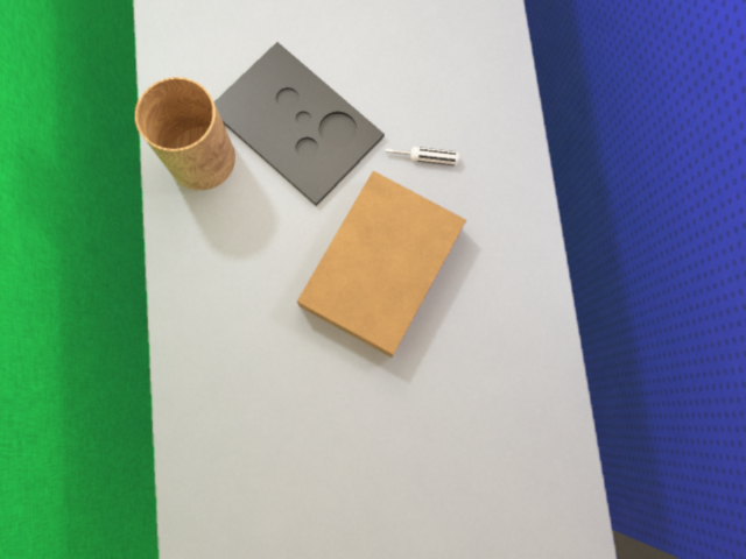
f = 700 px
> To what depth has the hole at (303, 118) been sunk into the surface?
0.005 metres
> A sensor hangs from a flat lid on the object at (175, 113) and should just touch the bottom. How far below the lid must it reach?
0.144 metres
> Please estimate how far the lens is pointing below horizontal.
78°
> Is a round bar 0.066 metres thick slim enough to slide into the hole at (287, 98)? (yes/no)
no
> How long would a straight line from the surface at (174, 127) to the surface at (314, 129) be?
0.195 metres
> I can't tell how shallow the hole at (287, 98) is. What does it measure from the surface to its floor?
0.006 metres
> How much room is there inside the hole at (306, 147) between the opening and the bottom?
0.008 metres
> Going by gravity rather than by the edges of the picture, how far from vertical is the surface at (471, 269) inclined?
90°
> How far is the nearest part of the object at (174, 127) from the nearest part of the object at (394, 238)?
0.182 metres
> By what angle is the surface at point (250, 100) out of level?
0°
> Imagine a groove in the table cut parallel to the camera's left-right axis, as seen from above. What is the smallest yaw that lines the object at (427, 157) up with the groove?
7°
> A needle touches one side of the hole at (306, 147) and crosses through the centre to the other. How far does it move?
0.032 metres
